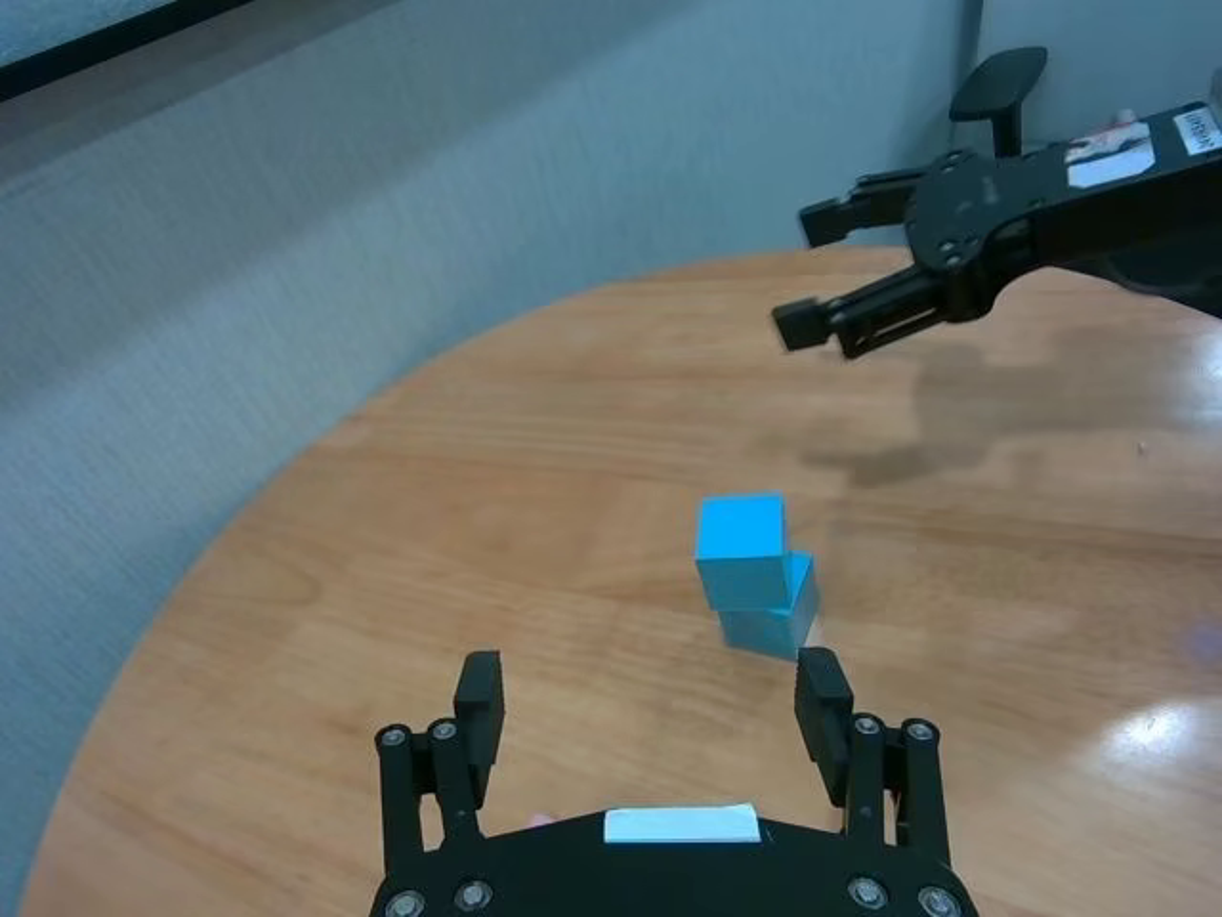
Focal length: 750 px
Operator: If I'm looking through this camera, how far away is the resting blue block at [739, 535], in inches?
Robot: 10.4 inches
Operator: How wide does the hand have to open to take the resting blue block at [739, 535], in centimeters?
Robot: 3.1 centimeters
